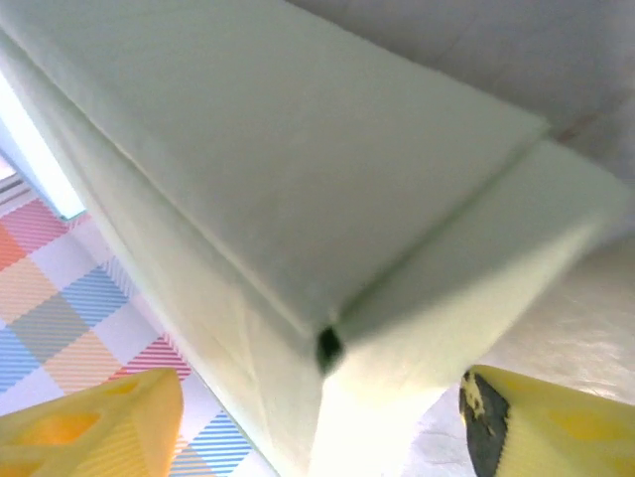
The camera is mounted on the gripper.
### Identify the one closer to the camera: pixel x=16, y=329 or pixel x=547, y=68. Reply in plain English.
Pixel x=547, y=68 is nearer.

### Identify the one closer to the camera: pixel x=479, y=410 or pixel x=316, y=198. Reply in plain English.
Pixel x=316, y=198 is nearer.

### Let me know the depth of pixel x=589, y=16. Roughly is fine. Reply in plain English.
I'd estimate 5 centimeters.

